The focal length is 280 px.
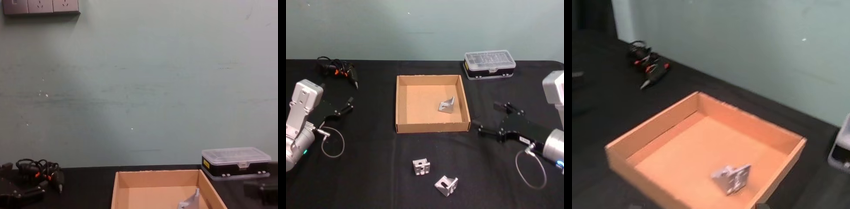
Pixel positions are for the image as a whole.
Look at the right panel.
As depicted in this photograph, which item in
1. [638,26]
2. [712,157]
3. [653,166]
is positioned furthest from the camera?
[638,26]

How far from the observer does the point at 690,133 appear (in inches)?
18.14

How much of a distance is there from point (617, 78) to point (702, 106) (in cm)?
22.5

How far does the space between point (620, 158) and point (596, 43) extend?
1.727ft

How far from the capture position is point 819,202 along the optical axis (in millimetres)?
371

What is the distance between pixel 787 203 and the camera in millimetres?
362

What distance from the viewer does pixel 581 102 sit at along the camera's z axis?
1.682 feet

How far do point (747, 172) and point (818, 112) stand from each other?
53.9cm

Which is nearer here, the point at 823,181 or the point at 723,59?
the point at 823,181

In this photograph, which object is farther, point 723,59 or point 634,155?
point 723,59

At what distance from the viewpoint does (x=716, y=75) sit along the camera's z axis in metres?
1.01

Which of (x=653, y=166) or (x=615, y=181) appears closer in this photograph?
(x=615, y=181)

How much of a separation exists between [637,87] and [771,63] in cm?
44.0

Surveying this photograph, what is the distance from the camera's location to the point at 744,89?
1.970 feet

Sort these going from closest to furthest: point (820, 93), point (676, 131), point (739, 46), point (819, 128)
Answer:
point (676, 131)
point (819, 128)
point (820, 93)
point (739, 46)

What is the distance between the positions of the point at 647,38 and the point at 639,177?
0.93 m

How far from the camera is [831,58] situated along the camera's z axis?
747 mm

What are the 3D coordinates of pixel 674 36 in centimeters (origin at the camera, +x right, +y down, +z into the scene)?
(-14.3, -25.7, 106.6)

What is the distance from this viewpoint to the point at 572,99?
0.52m

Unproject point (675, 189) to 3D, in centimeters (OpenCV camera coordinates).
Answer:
(-4.7, 11.2, 35.9)

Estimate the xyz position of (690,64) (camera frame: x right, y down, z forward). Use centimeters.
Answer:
(-8.1, -15.2, 107.1)

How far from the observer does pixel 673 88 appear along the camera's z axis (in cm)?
58.7

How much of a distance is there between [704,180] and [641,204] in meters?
0.09
